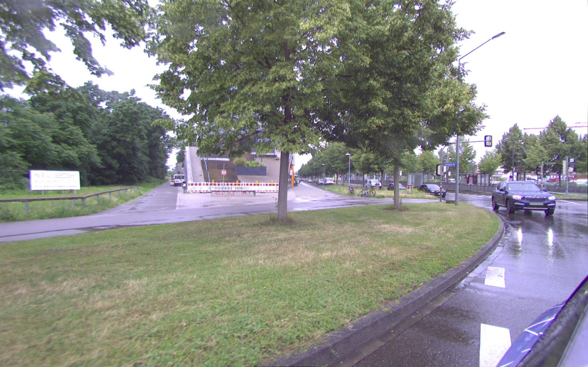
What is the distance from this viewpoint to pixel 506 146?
64126 millimetres

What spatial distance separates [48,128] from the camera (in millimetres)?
33804

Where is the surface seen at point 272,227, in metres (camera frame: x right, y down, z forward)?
(-0.59, 1.52, 10.10)

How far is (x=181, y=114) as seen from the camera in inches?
413

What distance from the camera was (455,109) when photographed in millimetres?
12765

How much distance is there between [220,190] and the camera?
27382 millimetres

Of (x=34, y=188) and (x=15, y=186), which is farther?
(x=15, y=186)

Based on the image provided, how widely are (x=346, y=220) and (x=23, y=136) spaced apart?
3397 cm

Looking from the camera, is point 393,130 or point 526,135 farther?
point 526,135

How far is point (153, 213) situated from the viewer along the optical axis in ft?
42.8

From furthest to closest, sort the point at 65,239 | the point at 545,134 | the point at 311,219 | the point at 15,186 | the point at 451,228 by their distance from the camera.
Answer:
the point at 545,134 > the point at 15,186 > the point at 311,219 > the point at 451,228 > the point at 65,239

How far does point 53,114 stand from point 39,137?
9293 millimetres

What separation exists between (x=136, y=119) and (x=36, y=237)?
159 ft

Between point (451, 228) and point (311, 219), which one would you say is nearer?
point (451, 228)

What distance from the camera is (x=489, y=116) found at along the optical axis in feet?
48.8

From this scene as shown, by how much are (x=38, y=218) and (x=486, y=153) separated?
6407 centimetres

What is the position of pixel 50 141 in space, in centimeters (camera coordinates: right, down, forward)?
(-2875, -447, 3648)

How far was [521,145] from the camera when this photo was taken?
61504 millimetres

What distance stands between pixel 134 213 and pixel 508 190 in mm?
18648

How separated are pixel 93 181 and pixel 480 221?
171ft

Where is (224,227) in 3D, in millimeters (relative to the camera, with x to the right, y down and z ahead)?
(-2146, 1510, 9933)

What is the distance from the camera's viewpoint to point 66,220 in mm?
10993

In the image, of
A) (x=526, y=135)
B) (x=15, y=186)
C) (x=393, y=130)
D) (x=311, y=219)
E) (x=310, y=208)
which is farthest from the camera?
(x=526, y=135)
